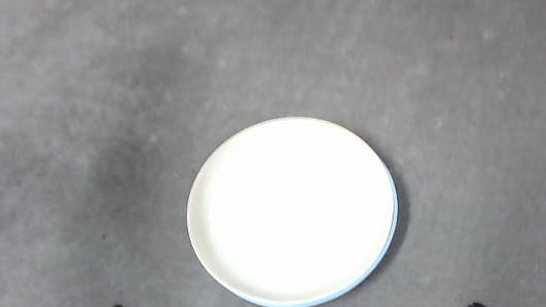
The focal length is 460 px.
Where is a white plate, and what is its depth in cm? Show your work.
Location: (291, 212)
Opposite edges: (221, 283), (362, 141)
Span in pixels = √((362 - 221)² + (283 - 141)²) = 200 px
Actual span ≈ 20.1 cm
Depth = focal length · actual span / span in pixels = 460 · 20.1 / 200 = 46.2 cm
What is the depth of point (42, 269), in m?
0.509
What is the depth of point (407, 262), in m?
0.434
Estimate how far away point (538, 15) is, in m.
0.532
